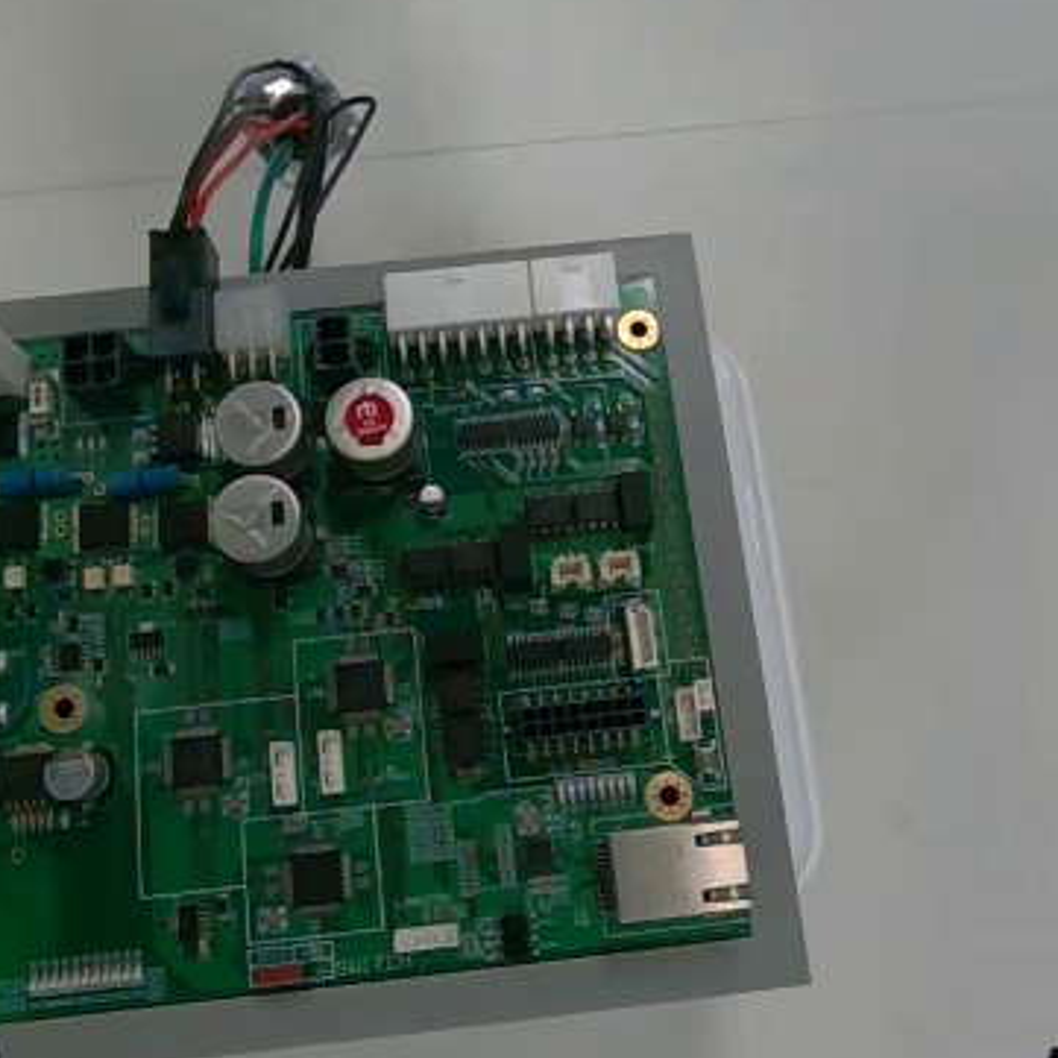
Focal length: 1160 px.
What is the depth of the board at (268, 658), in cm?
23.5
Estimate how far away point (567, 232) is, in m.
0.417
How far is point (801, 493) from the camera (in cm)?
38.9
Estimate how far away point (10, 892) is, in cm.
22.4
